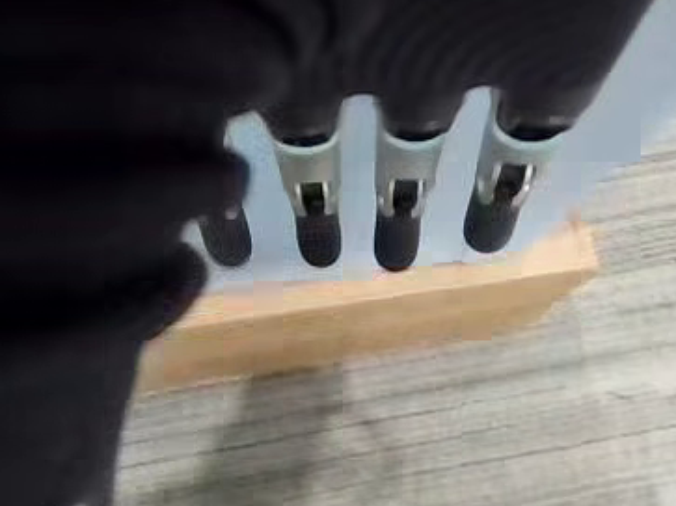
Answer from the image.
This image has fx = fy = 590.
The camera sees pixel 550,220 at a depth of 40 cm.
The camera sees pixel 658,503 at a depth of 54 cm.
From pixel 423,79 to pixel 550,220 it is 32 cm.
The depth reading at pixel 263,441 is 54 cm.
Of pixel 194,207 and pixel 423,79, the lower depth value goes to pixel 194,207.
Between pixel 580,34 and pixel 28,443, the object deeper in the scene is pixel 580,34.
